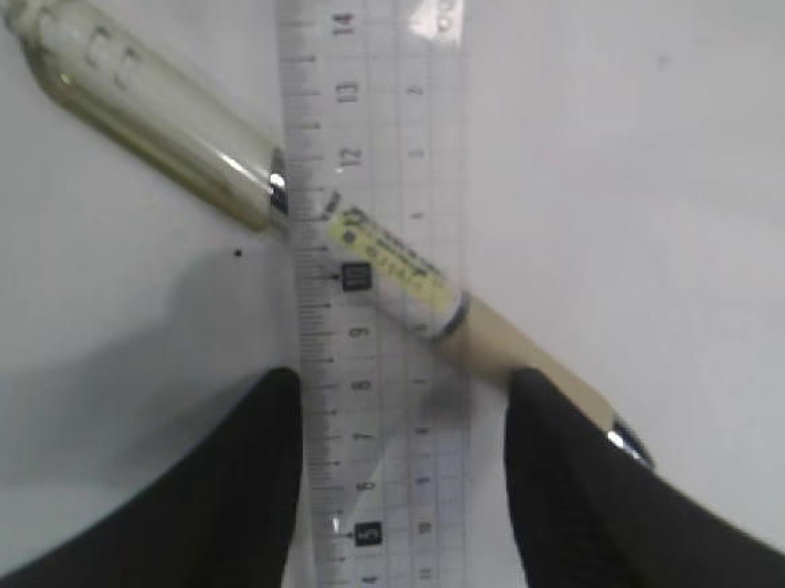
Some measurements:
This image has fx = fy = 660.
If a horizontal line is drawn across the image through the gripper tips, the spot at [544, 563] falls below it.
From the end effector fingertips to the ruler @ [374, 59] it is 6.4 centimeters.
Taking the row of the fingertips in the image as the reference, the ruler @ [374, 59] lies above it.
